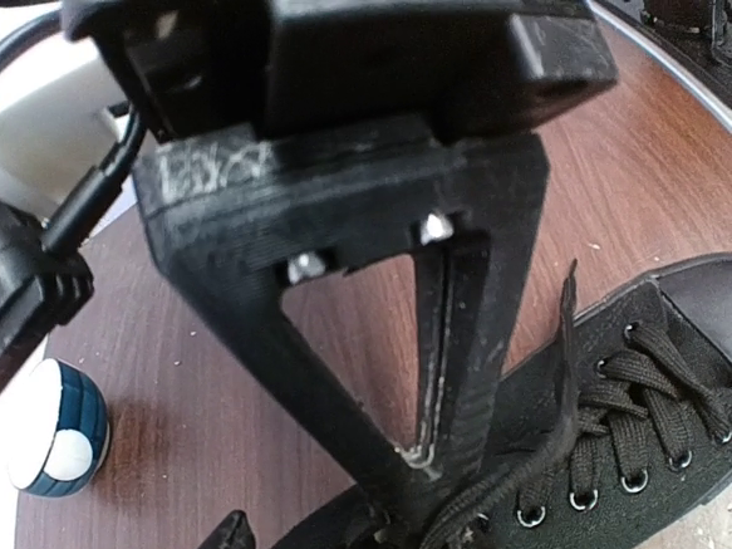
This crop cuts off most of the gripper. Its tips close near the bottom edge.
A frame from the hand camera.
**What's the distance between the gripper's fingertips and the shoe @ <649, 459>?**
9.0 cm

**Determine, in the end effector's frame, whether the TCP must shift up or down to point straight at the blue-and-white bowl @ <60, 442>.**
down

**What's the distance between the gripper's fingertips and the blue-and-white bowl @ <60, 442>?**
24.9 cm

